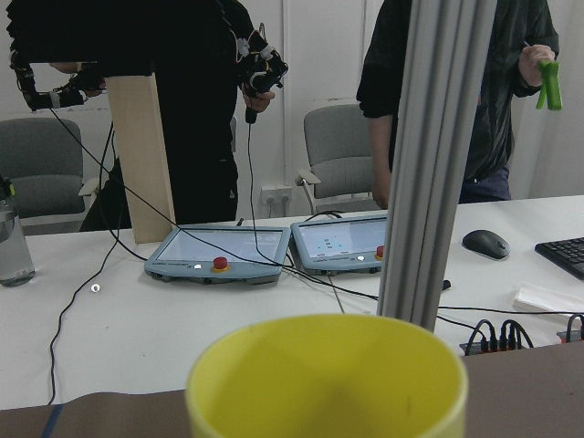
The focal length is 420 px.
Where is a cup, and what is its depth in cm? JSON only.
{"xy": [321, 376], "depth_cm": 13.7}
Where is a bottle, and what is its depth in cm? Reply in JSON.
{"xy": [16, 269], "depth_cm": 88.3}
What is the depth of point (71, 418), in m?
0.461
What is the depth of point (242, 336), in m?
0.128
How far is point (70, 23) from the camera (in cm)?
85.9
